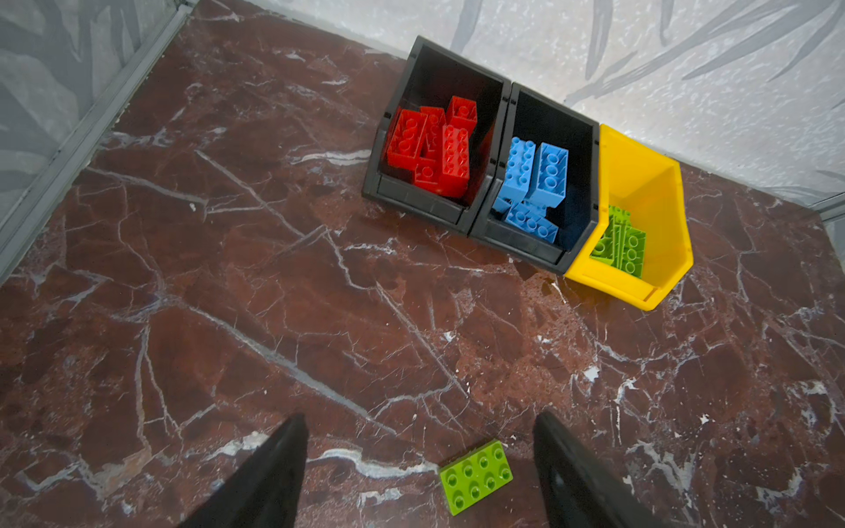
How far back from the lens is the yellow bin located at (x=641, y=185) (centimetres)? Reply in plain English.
I'd say 39.9 centimetres.

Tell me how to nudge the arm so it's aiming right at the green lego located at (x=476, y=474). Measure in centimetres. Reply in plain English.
Shift it 5.0 centimetres right and 18.7 centimetres down.

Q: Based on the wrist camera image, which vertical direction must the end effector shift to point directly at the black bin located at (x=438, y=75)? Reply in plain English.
Move the hand up.

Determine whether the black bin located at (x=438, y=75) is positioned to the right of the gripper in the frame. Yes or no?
Yes

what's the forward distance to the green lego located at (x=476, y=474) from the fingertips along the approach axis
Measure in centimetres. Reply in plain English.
About 9.2 centimetres, forward only.

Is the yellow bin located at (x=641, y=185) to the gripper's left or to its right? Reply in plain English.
The yellow bin located at (x=641, y=185)? right.

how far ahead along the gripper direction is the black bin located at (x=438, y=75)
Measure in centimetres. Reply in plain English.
Still 35.5 centimetres.

